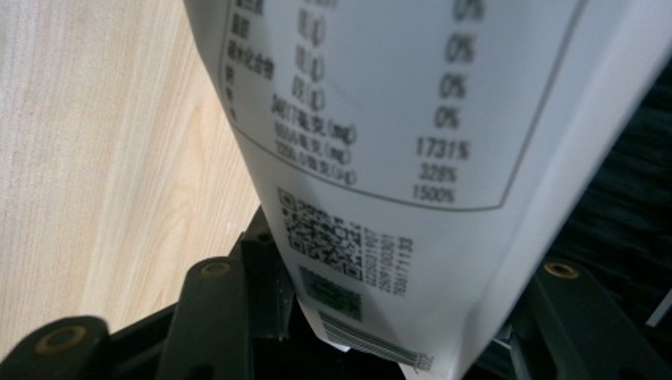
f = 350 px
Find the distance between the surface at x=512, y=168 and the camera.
about 4.7 cm
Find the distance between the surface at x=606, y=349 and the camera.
about 5.3 cm
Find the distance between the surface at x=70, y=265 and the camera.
about 19.0 cm
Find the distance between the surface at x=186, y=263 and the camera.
about 29.0 cm
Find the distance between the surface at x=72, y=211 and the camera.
about 17.8 cm
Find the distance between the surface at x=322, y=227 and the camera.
about 6.3 cm
